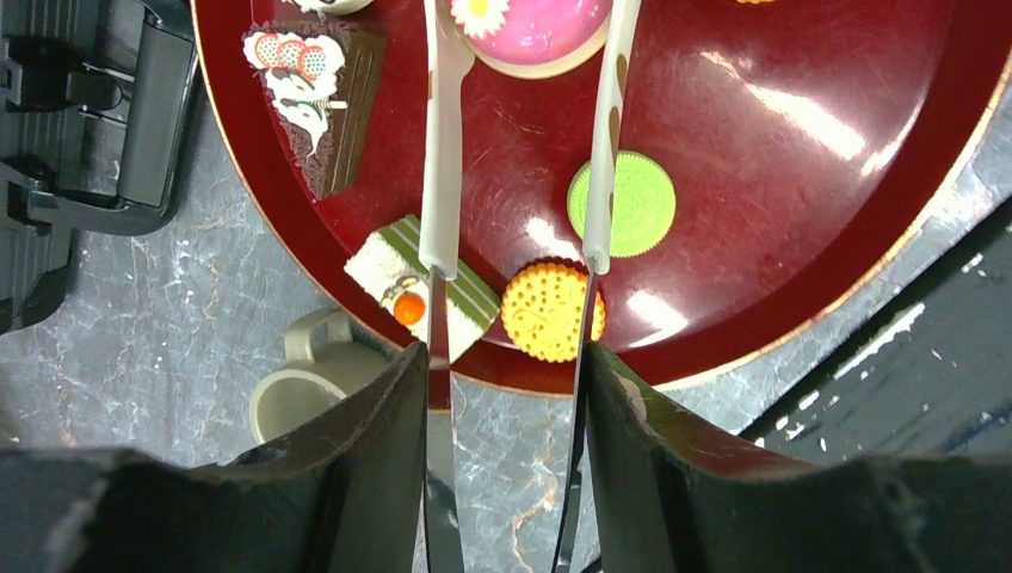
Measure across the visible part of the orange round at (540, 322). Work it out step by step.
Physical span ≈ 4.6 cm
Edges: (535, 357), (549, 263)
Span in pixels = √((549 - 535)² + (357 - 263)²) = 95 px
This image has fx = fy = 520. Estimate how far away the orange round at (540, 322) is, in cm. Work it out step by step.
Depth = focal length × physical span / span in pixels = 520 × 4.6 / 95 = 25.2 cm
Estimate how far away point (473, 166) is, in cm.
23.4
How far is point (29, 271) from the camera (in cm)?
28.4
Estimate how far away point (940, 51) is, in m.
0.179
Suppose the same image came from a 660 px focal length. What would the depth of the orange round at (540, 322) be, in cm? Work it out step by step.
Depth = focal length × physical span / span in pixels = 660 × 4.6 / 95 = 32.0 cm
